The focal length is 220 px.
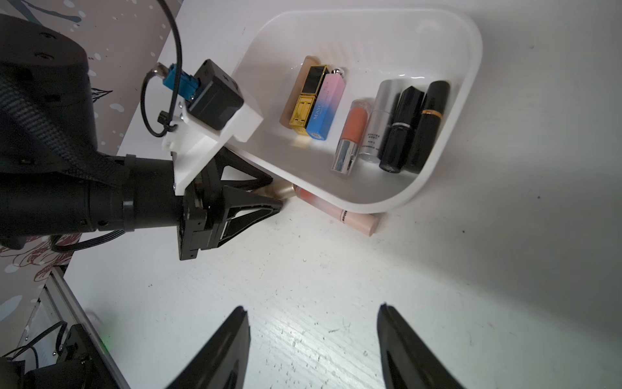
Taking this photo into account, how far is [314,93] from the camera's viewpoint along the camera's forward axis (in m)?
0.250

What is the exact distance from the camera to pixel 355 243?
0.214 m

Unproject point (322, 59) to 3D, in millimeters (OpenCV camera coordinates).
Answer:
(15, -160, 282)

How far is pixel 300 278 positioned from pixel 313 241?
39 millimetres

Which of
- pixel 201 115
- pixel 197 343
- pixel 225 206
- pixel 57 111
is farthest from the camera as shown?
pixel 197 343

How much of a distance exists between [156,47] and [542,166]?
78.7 cm

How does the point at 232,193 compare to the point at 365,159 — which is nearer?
the point at 232,193

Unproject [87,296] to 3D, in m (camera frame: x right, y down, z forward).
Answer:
(-0.418, 0.181, 0.407)

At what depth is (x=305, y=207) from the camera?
0.248 m

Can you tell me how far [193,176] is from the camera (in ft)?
0.568

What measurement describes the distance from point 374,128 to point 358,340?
183mm

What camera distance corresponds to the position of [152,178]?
0.175m

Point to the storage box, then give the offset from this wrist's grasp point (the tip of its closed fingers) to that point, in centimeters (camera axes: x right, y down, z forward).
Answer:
[470,66], offset (10.8, -13.0, 5.3)

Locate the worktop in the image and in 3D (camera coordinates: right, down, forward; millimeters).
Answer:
(337, 286), at (25, 85, 212)

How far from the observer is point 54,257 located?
49.9cm

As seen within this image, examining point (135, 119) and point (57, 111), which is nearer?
point (57, 111)

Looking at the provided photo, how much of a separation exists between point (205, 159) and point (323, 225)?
12.9 cm

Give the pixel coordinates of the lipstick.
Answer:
(340, 214)

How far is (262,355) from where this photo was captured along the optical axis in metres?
0.229

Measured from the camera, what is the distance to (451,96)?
0.204m
